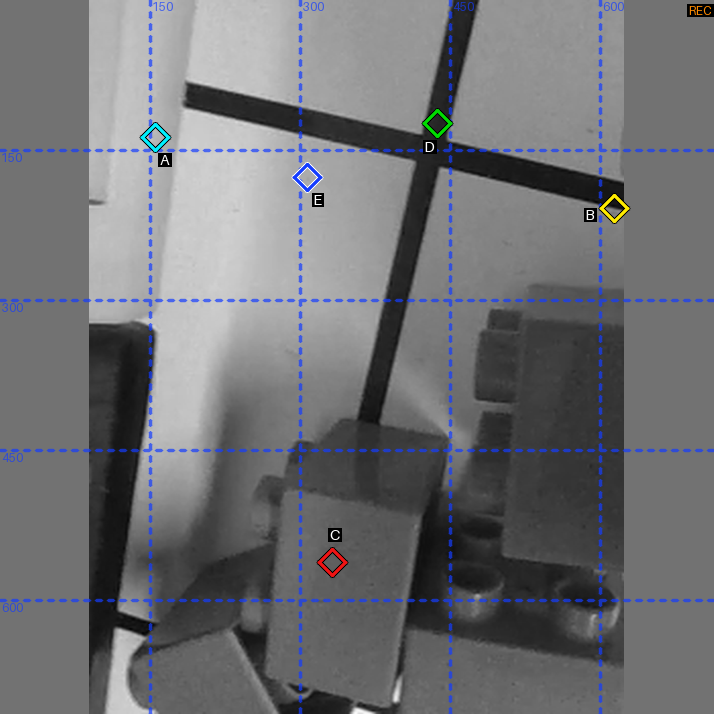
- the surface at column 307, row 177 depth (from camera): 5.1 inches
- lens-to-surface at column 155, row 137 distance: 4.0 inches
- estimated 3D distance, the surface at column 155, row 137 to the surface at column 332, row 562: 2.3 inches
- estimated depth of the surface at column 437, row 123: 4.8 inches
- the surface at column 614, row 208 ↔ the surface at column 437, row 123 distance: 1.2 inches
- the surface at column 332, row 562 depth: 4.3 inches
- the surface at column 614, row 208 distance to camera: 4.7 inches
